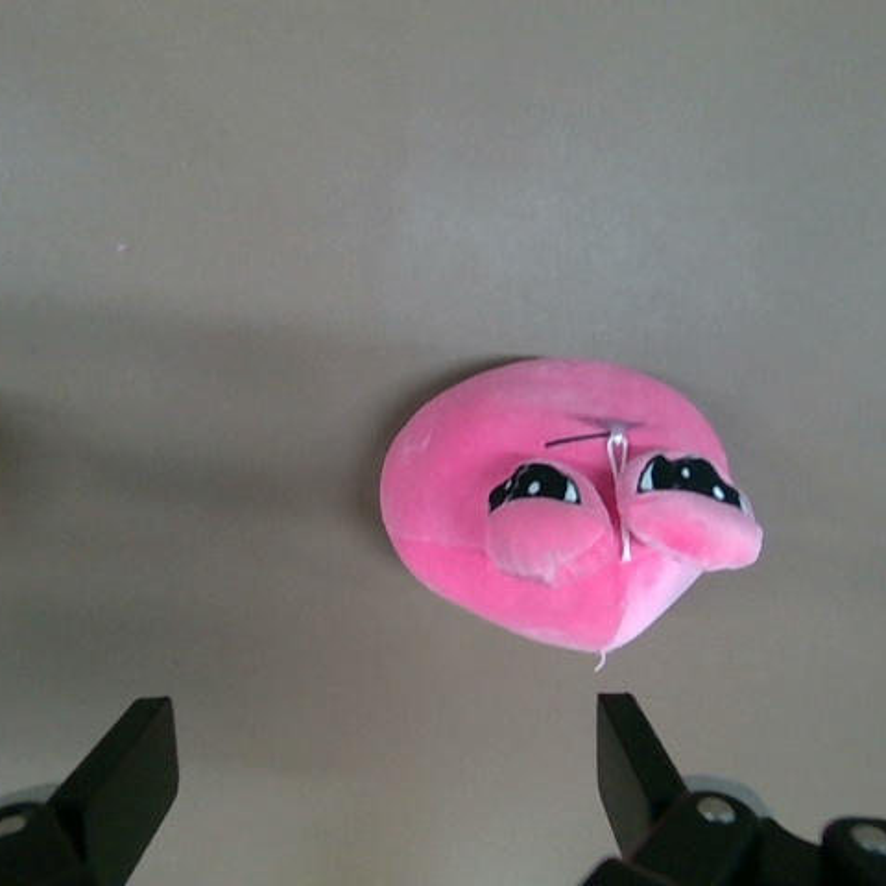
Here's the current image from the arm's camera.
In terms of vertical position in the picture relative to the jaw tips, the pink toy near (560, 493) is further up.
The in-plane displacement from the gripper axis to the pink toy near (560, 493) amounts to 6.2 centimetres right and 2.7 centimetres up.
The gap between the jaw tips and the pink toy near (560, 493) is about 14.0 centimetres.
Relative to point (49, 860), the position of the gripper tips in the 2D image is higher.
